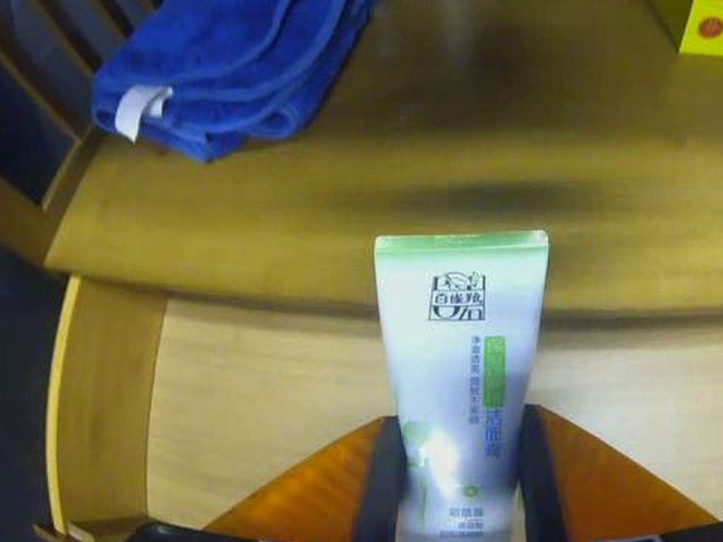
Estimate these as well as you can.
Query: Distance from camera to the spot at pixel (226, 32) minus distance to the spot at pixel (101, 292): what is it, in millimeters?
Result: Approx. -80mm.
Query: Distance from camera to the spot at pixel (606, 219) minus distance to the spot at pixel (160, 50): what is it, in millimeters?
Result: Approx. -65mm.
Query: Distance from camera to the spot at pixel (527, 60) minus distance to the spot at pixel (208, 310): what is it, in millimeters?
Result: Approx. -143mm.
